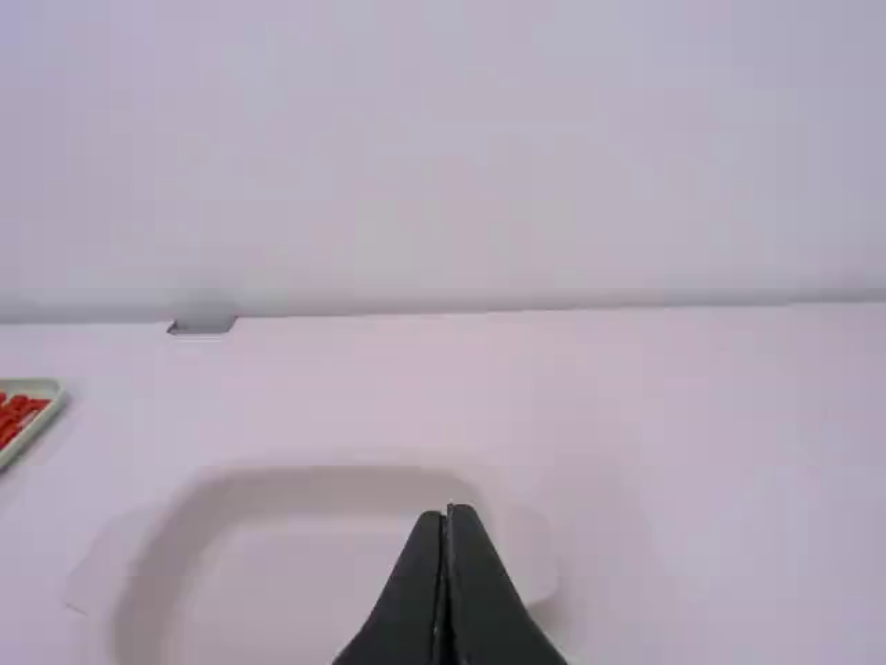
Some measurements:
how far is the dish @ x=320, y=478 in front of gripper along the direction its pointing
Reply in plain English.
The approach depth from the fingertips to the dish @ x=320, y=478 is about 195 mm.
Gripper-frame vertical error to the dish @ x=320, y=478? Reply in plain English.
For the arm to point straight at the dish @ x=320, y=478, its up/down shift in the gripper frame is 153 mm down.
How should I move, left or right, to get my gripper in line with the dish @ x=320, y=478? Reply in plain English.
With respect to the fingers, the dish @ x=320, y=478 is located on the left.
